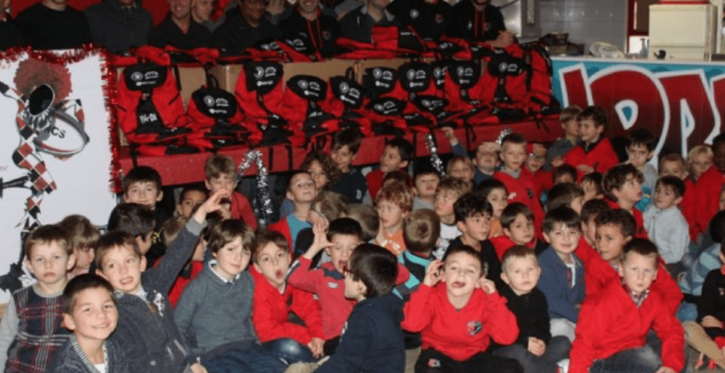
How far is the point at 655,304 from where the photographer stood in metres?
4.74

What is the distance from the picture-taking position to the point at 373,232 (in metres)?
5.27

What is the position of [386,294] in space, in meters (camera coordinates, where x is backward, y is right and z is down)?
(-4.36, 0.11, 0.47)

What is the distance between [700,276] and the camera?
580 centimetres

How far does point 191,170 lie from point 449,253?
250 cm

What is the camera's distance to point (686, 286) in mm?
5968

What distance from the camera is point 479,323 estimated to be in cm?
460

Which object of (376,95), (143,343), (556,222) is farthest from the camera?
(376,95)

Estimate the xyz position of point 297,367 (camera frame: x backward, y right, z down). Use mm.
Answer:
(-4524, -292, 820)

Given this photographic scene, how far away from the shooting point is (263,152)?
22.5 ft

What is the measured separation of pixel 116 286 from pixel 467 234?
80.0 inches

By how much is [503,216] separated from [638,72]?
14.9 ft

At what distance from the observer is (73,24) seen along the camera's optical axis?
22.7ft

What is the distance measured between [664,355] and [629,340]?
178 mm

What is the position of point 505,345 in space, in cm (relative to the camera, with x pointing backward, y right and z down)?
(-480, 69, 77)

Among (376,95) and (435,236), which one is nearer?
(435,236)

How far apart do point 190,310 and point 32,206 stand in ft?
4.96

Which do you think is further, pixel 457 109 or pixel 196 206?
pixel 457 109

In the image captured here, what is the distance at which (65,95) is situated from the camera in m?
5.84

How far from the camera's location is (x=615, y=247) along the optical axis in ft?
17.3

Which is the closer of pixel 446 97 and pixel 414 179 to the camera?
pixel 414 179

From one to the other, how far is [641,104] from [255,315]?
18.4 ft

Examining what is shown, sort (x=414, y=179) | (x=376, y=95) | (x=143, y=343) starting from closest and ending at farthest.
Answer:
(x=143, y=343) → (x=414, y=179) → (x=376, y=95)
